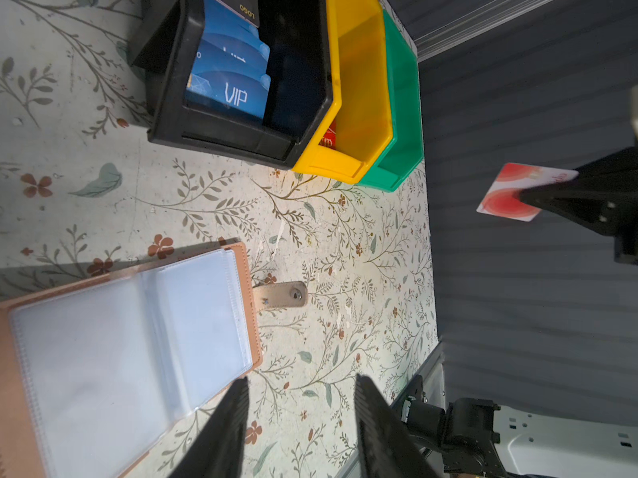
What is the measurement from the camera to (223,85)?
19.8cm

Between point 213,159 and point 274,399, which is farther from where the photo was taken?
point 274,399

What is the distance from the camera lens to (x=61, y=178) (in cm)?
13.3

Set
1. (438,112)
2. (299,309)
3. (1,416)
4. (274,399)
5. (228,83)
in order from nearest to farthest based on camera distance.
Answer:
1. (1,416)
2. (228,83)
3. (274,399)
4. (299,309)
5. (438,112)

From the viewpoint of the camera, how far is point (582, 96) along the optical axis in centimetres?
56.2

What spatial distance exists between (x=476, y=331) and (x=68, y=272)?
777 mm

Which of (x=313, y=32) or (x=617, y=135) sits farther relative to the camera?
(x=617, y=135)

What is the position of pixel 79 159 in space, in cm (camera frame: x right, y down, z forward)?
(-13.4, -4.1, 13.9)

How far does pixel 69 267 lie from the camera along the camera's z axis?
0.13 m

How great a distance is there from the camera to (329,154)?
0.865ft

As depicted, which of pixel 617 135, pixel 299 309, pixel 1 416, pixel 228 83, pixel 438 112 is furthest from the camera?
pixel 438 112

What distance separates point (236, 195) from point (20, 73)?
0.14 metres

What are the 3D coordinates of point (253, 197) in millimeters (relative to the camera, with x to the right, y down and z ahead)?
(-60, -35, 240)

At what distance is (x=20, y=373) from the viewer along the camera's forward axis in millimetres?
118

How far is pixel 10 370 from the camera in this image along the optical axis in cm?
11.5

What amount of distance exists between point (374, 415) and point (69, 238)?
167 mm

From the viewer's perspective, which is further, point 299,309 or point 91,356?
point 299,309

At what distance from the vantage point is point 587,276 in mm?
569

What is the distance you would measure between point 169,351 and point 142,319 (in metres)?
0.03

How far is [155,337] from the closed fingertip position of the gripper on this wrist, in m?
0.12

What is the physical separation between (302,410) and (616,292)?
0.64 m

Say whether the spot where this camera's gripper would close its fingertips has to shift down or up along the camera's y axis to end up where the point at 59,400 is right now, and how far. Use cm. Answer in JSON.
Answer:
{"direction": "down", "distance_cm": 2.8}

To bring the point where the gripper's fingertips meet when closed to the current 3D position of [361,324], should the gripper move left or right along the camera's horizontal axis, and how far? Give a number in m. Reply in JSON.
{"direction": "right", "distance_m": 0.066}

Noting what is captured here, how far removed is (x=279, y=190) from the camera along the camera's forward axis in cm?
26.8

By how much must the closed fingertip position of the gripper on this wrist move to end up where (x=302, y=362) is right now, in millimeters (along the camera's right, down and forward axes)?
(-11, 72, 187)

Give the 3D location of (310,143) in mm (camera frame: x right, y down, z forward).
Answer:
(-8, -76, 227)

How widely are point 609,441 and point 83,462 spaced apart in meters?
0.51
